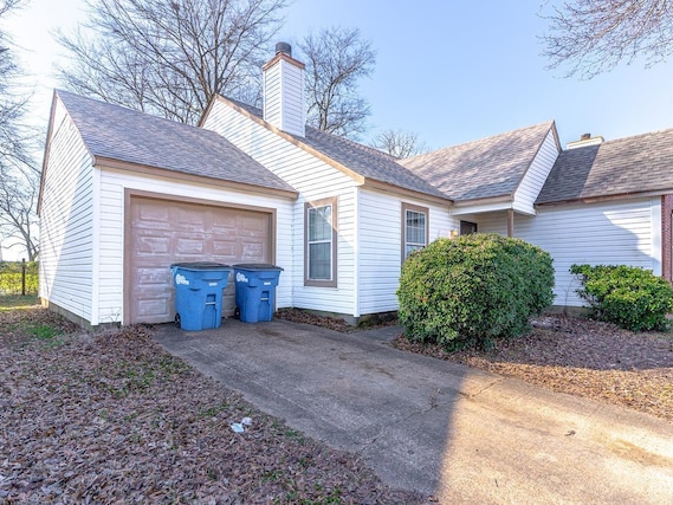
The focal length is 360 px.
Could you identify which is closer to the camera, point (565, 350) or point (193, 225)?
point (565, 350)

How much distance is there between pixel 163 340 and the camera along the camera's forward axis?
559 centimetres

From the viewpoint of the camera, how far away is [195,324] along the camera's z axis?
6.23m

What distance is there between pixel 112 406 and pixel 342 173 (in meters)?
5.37

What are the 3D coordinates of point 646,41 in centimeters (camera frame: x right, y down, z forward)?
(433, -294, 496)

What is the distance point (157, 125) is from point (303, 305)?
564 centimetres

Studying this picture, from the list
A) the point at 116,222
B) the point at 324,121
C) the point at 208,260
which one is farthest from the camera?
the point at 324,121

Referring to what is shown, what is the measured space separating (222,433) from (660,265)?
30.4 ft

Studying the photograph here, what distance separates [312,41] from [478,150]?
13405 millimetres

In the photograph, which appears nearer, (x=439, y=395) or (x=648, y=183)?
(x=439, y=395)

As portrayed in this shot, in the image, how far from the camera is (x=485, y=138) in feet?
38.3

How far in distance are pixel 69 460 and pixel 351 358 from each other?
327 cm

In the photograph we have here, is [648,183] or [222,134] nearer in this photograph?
[648,183]

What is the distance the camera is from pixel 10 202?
1218 centimetres

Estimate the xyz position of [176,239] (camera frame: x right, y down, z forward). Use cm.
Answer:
(-292, -24, 678)

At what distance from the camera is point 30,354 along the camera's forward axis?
4.83 m

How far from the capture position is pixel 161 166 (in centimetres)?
639

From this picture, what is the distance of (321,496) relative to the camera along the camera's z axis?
207 cm

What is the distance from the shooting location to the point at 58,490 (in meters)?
2.02

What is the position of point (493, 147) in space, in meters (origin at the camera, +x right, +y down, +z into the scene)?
(4.74, -3.17, 10.82)

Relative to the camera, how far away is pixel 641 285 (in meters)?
6.89

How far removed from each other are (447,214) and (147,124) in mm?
7506

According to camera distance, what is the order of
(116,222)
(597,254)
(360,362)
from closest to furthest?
(360,362)
(116,222)
(597,254)
